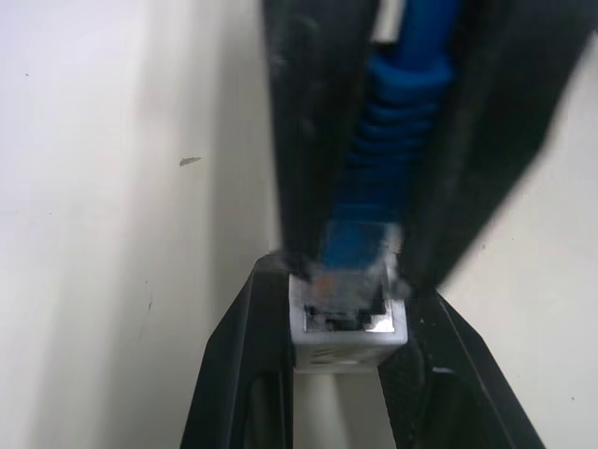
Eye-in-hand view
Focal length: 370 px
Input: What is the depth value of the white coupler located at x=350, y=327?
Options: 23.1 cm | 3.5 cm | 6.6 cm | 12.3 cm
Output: 6.6 cm
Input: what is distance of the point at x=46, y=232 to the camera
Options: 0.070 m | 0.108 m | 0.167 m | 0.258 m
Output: 0.108 m
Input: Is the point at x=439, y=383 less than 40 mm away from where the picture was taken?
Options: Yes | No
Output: No
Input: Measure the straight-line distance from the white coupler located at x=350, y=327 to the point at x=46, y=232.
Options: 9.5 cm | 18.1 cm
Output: 9.5 cm
